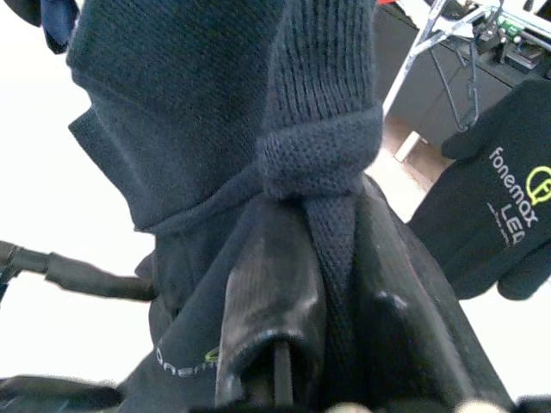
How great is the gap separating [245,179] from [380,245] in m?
0.051

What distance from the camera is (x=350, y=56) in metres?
0.062

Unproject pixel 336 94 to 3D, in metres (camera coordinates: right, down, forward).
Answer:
(0.011, -0.020, 0.063)

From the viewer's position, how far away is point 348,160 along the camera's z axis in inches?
2.51

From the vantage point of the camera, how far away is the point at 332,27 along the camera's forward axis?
0.060m

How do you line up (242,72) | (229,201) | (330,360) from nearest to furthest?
(330,360), (242,72), (229,201)

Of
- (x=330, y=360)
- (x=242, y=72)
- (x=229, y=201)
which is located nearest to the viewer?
(x=330, y=360)

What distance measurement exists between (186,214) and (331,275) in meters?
0.079

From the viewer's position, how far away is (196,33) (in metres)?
0.077

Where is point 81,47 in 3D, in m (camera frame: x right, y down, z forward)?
(-0.045, -0.036, 0.080)

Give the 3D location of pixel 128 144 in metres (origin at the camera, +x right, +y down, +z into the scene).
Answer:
(-0.049, -0.020, 0.116)

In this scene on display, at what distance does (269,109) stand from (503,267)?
2.832 feet

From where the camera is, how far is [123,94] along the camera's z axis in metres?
0.088

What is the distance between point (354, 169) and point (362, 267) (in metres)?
0.018

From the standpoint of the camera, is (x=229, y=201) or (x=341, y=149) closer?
(x=341, y=149)

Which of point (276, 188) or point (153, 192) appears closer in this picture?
point (276, 188)

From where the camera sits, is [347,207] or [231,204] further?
[231,204]

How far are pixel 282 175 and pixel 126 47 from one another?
50 millimetres

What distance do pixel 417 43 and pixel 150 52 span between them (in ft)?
2.739

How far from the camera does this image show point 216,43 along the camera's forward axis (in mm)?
79

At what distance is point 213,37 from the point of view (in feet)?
0.256

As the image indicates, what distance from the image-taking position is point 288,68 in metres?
0.063

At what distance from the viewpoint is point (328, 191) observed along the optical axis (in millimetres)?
64
